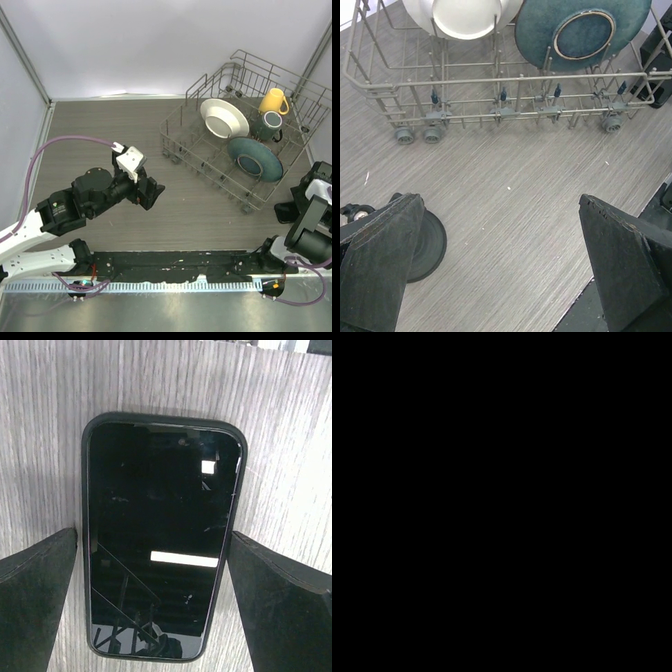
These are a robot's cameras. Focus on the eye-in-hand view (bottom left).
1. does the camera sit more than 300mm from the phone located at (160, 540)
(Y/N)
N.
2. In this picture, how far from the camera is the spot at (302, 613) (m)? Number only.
0.07
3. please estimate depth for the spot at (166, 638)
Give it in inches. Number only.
7
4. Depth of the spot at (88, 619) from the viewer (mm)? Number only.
166
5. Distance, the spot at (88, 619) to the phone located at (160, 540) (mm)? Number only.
72
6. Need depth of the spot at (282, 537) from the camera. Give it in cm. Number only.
16
